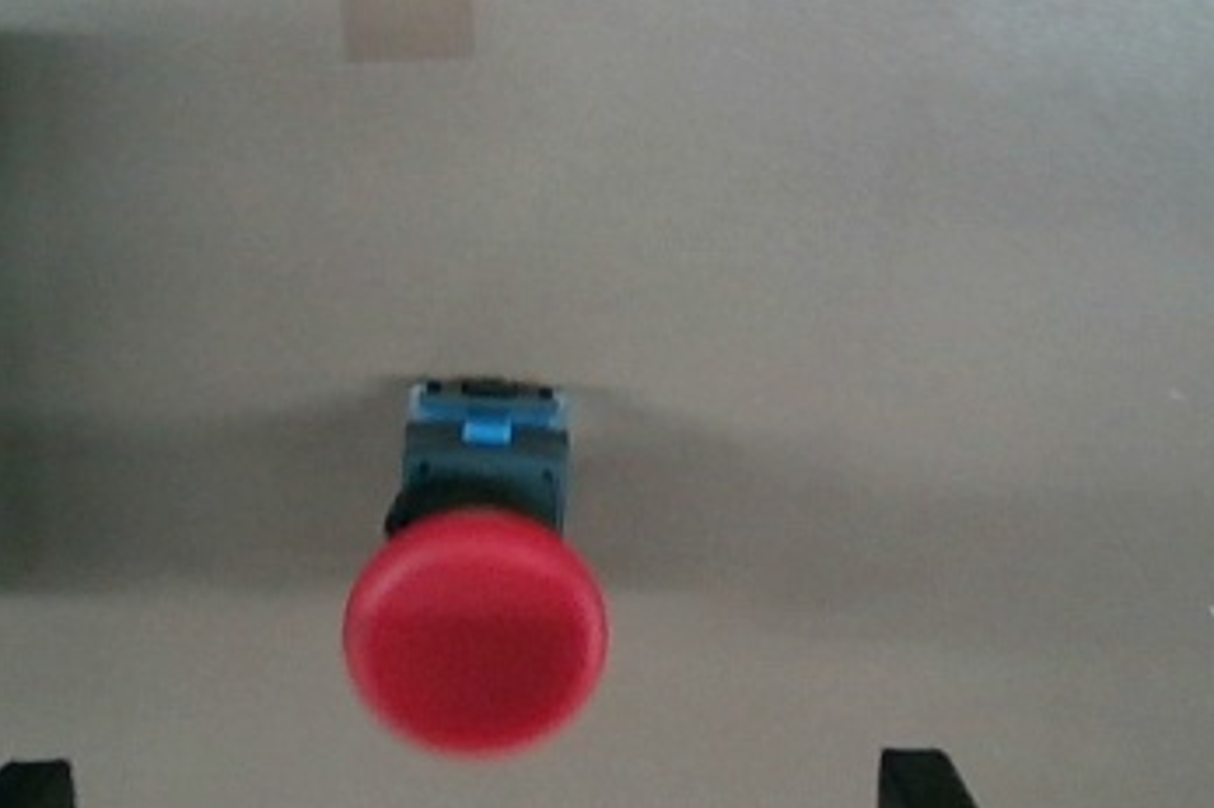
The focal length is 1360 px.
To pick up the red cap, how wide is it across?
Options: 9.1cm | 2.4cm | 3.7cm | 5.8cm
3.7cm
